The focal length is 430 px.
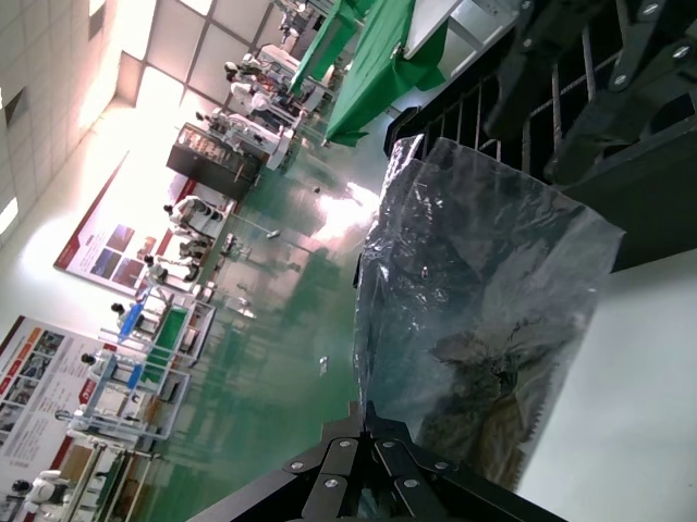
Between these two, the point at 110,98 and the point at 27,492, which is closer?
the point at 27,492

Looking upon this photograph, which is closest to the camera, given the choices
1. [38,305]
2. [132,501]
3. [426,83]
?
[426,83]

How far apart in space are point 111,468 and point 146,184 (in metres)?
4.364

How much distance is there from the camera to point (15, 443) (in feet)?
18.834

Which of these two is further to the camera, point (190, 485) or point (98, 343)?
point (98, 343)

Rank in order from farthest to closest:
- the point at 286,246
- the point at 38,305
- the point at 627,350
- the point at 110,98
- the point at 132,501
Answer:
the point at 110,98 > the point at 38,305 > the point at 132,501 > the point at 286,246 > the point at 627,350

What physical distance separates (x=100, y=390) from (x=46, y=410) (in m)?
1.216

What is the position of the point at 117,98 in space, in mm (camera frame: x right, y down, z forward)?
(-3995, -2812, 7402)

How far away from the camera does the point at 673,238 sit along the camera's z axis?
39.0cm

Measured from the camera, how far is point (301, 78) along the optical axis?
460.2cm

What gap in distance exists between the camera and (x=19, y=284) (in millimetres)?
6209

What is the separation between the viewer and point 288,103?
5.853m

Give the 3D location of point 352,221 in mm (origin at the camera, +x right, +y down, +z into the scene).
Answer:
(51, -290, 3289)

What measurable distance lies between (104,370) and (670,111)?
21.257 ft

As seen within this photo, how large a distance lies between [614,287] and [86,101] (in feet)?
25.831

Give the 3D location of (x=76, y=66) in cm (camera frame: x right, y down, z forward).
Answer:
(-373.9, -267.7, 587.7)

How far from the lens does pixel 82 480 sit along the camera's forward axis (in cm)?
523.9

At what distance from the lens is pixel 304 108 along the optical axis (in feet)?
19.076

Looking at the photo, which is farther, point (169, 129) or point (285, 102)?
point (169, 129)

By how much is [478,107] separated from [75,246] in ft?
24.609

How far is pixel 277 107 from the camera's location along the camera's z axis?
19.268 feet

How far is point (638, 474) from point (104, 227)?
25.450 ft

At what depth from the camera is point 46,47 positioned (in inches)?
200.76
